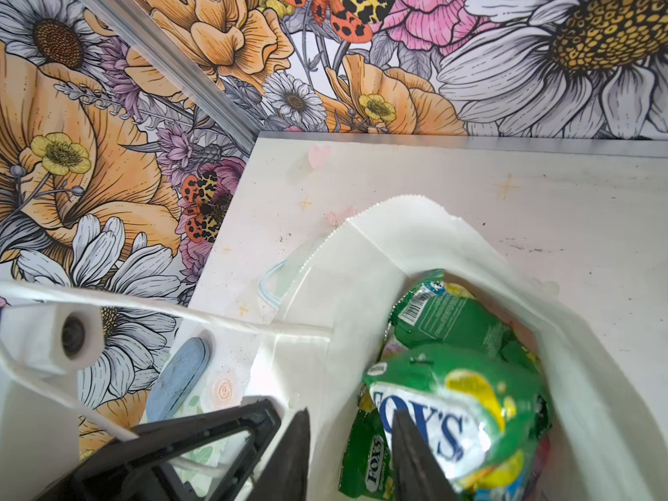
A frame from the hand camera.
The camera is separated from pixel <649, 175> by 0.29 m.
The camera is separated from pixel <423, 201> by 0.15 m.
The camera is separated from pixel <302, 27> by 0.37 m.
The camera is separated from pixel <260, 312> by 0.51 m.
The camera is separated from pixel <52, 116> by 0.43 m.
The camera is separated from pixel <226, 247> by 0.60 m.
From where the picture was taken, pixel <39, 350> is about 0.12 m away.
